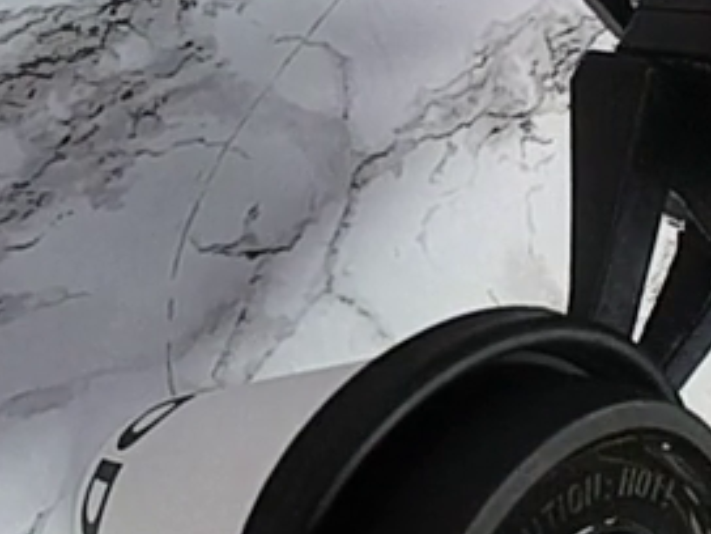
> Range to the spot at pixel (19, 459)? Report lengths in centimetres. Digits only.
18.1
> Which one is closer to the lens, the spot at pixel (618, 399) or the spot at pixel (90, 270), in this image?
spot at pixel (618, 399)
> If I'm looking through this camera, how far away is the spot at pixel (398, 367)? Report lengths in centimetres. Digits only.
10.0
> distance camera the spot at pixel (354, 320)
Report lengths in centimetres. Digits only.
23.2
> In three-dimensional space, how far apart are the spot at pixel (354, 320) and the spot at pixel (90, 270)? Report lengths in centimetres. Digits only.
7.2
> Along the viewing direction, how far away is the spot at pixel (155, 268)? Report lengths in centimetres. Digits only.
20.3
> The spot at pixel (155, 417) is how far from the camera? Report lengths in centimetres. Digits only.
19.1
